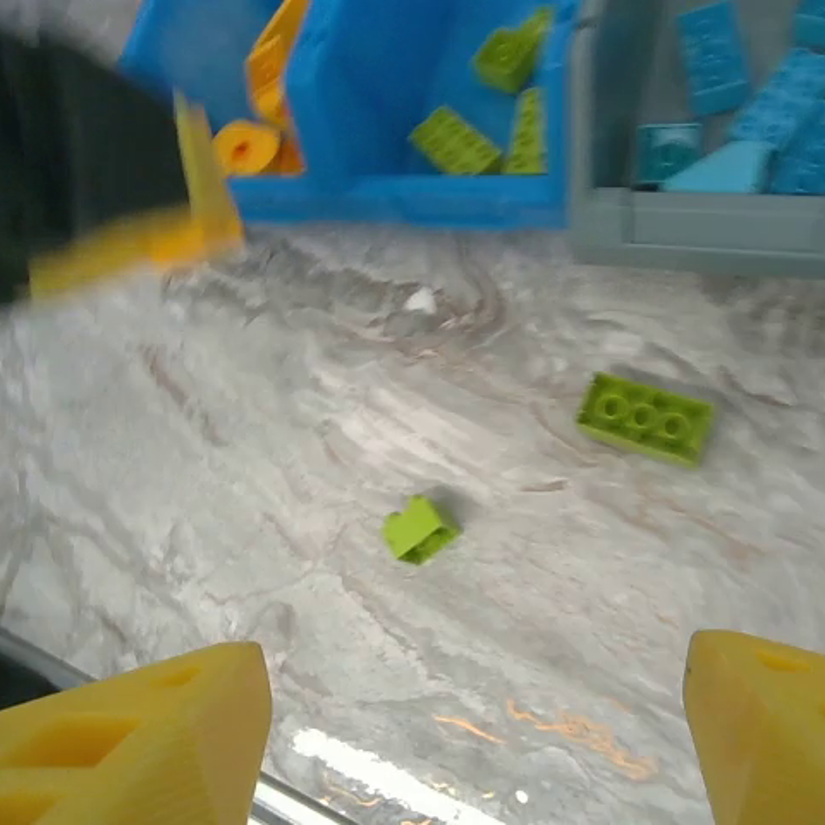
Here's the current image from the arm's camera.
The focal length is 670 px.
As a diptych made by cutting this image in two, which panel omits the blue brick @ (715,61), right or left? Answer in JSON.
Answer: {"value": "left"}
Would the grey bin @ (628,81) appear on the left or right if this photo were shown unmirrored? Answer in JSON.
Answer: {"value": "right"}
